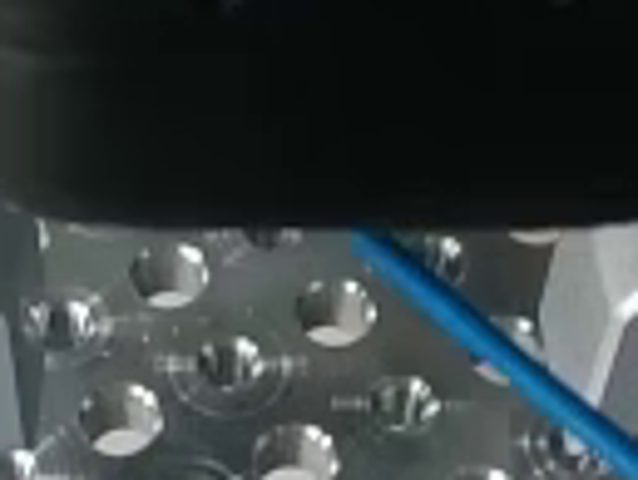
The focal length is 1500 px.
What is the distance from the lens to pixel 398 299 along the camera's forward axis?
177 mm

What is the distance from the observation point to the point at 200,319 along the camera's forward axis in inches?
6.87

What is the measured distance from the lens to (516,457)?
16.7 centimetres

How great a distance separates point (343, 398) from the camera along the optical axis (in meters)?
0.17

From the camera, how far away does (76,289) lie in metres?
0.18

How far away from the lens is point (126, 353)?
171 millimetres

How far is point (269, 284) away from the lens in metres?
0.18

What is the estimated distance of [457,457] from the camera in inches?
6.55

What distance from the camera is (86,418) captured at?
166 mm
